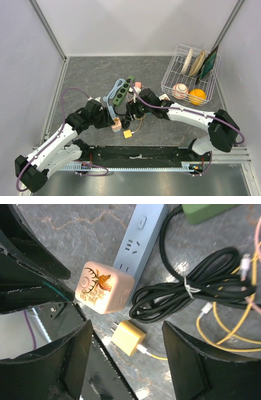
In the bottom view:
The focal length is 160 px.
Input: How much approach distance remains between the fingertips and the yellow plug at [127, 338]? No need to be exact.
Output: ~4 cm.
